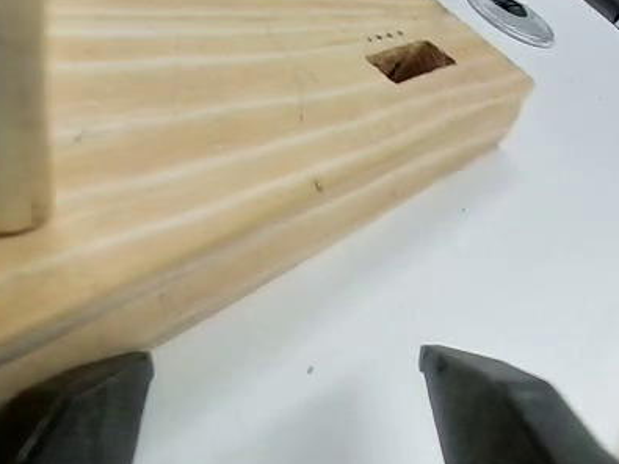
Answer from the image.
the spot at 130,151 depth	10 cm.
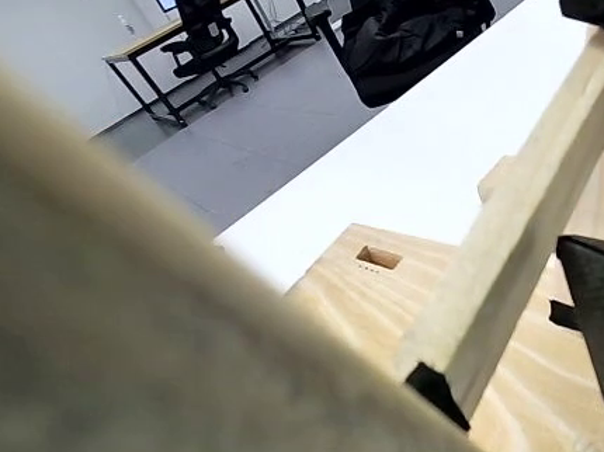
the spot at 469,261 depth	7 cm.
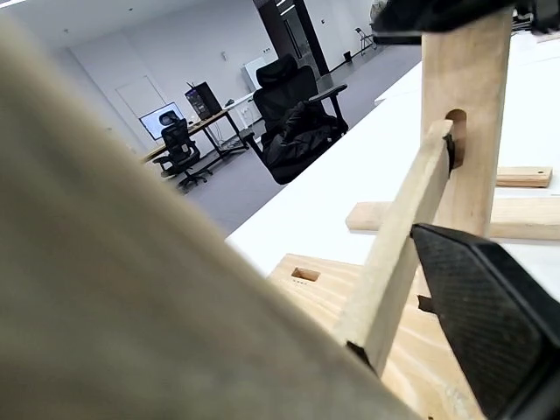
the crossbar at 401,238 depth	9 cm.
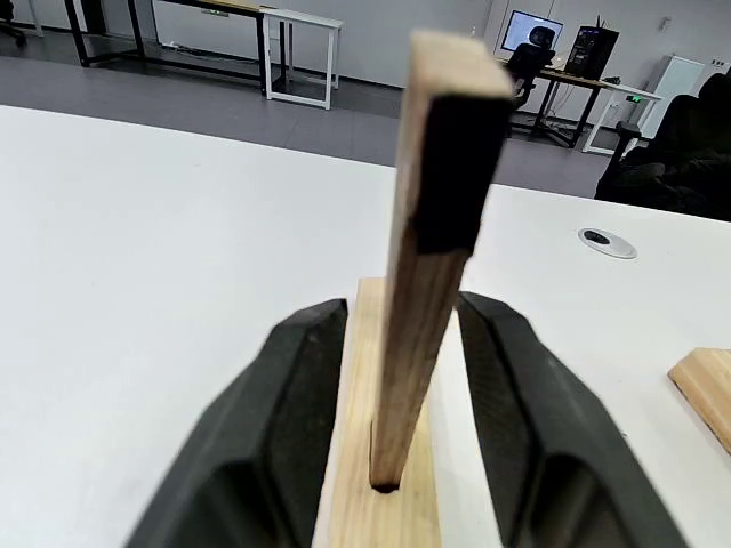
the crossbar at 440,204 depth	5 cm.
